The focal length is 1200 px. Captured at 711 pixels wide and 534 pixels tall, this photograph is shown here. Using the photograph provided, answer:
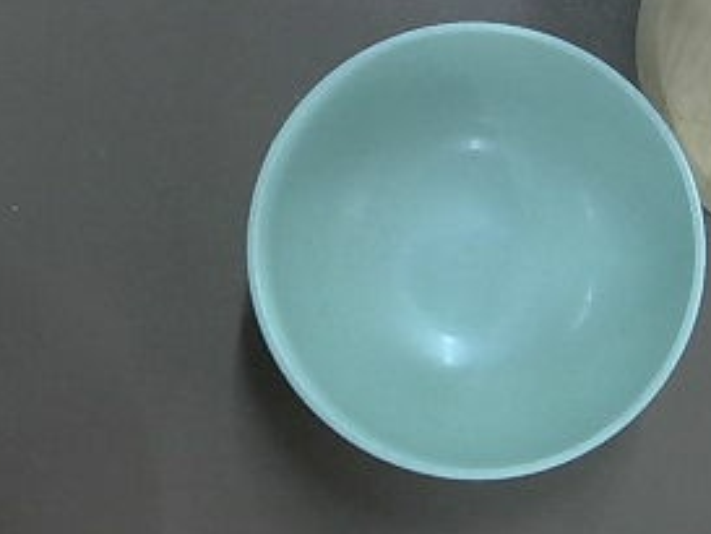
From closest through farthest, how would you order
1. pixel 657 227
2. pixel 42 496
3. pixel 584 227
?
pixel 657 227, pixel 584 227, pixel 42 496

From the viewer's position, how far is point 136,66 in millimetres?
419

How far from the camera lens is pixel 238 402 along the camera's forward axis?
412mm

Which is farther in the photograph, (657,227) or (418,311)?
(418,311)

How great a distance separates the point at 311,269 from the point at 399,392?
48mm

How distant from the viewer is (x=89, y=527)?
0.41 meters

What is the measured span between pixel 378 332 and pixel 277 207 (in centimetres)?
5.8

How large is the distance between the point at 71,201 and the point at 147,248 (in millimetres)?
31

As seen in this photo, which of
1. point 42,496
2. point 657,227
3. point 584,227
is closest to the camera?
point 657,227

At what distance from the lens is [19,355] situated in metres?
0.42

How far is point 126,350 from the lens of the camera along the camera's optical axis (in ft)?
1.36

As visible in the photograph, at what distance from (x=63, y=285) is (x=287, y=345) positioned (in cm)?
10.0

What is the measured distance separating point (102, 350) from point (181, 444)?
0.04 meters

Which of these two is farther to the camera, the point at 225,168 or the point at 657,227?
the point at 225,168

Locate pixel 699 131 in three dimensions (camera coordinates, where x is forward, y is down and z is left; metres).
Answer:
(0.397, -0.045, -0.116)

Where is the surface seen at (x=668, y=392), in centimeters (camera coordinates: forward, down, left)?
(40.4, 4.2, -10.5)

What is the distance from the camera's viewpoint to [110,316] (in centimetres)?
41.5

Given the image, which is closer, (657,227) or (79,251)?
(657,227)

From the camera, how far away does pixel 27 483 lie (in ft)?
1.36

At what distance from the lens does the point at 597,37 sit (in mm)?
410

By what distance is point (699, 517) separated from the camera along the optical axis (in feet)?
1.32

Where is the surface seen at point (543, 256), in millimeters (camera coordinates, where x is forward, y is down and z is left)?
(396, -3, -62)

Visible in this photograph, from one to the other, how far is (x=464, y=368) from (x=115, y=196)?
13.3 centimetres
